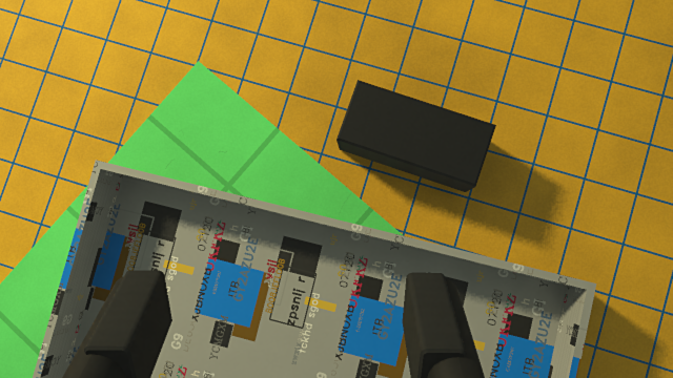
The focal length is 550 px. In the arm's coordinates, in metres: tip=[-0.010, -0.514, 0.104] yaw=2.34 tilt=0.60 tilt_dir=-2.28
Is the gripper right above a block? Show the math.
Block: at (415, 137)
Going straight down, the gripper lands at: (324, 272)
Error right in the picture ≈ 0.037 m
Error up in the picture ≈ 0.054 m
Picture right, in the arm's axes = (cos(yaw), sin(yaw)) = (cos(2.34), sin(2.34)) = (-0.696, 0.718)
Picture up, in the arm's axes = (-sin(yaw), cos(yaw)) = (-0.718, -0.696)
Move = error right × picture right + error up × picture up = 0.037 × (-0.696, 0.718) + 0.054 × (-0.718, -0.696) = (-0.065, -0.011) m
Target = tip + move = (-0.010, -0.514) + (-0.065, -0.011) = (-0.075, -0.525) m
Length of the move = √((-0.065)² + (-0.011)²) = 0.066 m
Lined up (within 0.02 m)? 0.066 ≥ 0.02, so no
